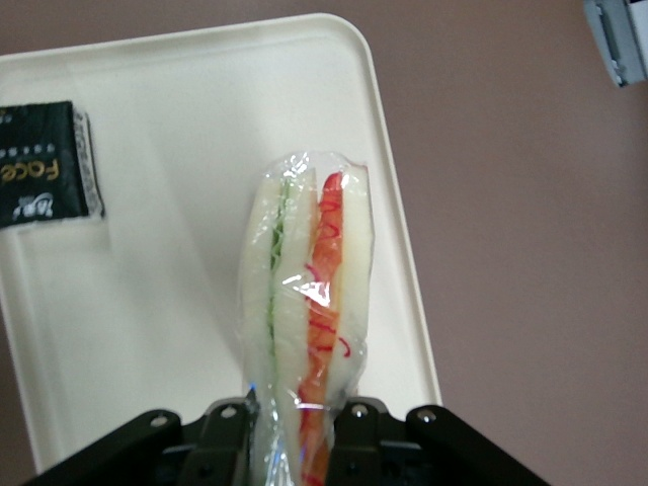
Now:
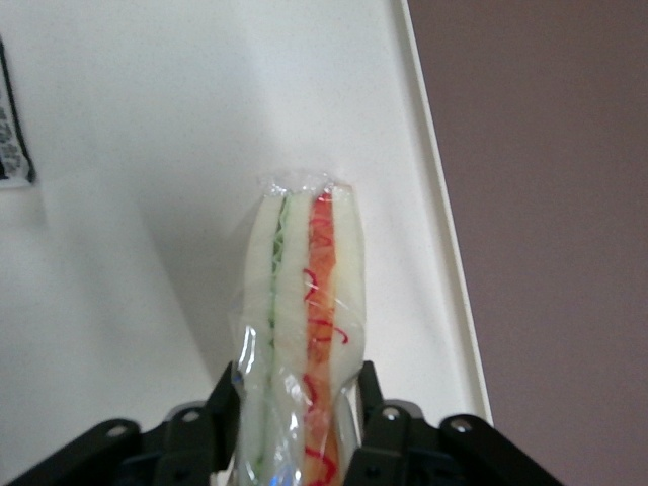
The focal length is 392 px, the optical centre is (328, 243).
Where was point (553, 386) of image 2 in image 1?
[495, 386]
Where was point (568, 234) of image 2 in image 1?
[508, 264]
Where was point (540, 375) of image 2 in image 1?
[484, 377]
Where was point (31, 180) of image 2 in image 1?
[103, 217]
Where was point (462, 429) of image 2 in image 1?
on the gripper
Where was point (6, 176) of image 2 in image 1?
[88, 214]
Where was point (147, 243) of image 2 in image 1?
[181, 263]
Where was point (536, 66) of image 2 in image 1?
[481, 134]
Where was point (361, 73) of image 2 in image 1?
[344, 140]
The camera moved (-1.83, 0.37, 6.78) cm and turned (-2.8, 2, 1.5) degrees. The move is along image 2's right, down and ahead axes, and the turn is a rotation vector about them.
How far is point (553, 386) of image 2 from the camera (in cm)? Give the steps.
Match in image 1: (495, 386)
Lens distortion: small
Without the rotation = (495, 386) rotated by (2.8, -2, -1.5) degrees = (480, 359)
Disparity in x = 480 - 553 = -73 px
Pixels from centre = 480 - 328 = 152 px
Depth = (focal length * move right - pixels from centre * move ahead) / disparity = (392 * (-1.83) - 152 * 6.78) / (-73) = (-717.36 - 1030.56) / (-73) = -1747.92 / (-73) = 23.9 cm
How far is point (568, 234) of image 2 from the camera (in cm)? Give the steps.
Match in image 1: (508, 264)
Lens distortion: small
Without the rotation = (508, 264) rotated by (2.8, -2, -1.5) degrees = (492, 240)
Disparity in x = 492 - 568 = -76 px
Pixels from centre = 492 - 328 = 164 px
Depth = (focal length * move right - pixels from centre * move ahead) / disparity = (392 * (-1.83) - 164 * 6.78) / (-76) = (-717.36 - 1111.92) / (-76) = -1829.28 / (-76) = 24.1 cm
